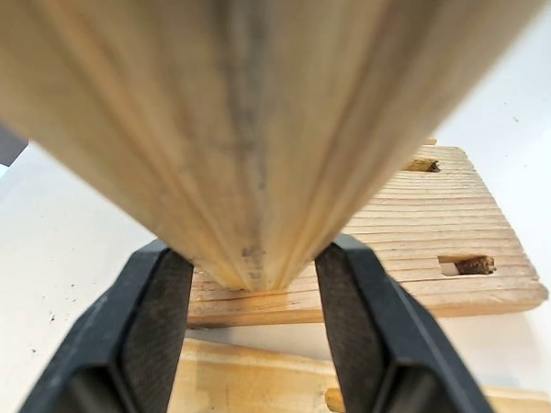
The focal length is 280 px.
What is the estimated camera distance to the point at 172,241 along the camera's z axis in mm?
66

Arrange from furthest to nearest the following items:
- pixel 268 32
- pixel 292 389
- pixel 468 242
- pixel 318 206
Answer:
pixel 468 242 → pixel 292 389 → pixel 318 206 → pixel 268 32

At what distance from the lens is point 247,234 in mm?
62

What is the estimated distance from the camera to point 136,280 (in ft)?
0.211

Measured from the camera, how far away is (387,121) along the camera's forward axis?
4.5 centimetres

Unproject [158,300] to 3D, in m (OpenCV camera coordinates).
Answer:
(-0.029, 0.023, 0.066)

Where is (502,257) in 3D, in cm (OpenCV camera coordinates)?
(11.8, 2.7, 14.8)

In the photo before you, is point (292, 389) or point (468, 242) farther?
point (468, 242)

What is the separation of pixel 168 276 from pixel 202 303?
5.2 cm

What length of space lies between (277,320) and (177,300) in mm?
58

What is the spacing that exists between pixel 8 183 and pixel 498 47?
0.280 m

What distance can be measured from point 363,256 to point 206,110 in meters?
0.053

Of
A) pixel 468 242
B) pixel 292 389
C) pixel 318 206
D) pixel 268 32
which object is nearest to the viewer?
pixel 268 32

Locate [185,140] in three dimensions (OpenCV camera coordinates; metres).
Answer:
(-0.013, -0.010, 0.041)

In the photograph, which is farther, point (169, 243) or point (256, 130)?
point (169, 243)

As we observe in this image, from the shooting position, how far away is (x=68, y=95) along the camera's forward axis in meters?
0.036

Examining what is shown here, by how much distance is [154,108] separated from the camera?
37 mm

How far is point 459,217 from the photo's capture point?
0.529ft

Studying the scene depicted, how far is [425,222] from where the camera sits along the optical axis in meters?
0.156

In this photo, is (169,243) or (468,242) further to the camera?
(468,242)

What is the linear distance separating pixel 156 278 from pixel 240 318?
0.064 meters

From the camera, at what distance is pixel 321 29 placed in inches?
1.28
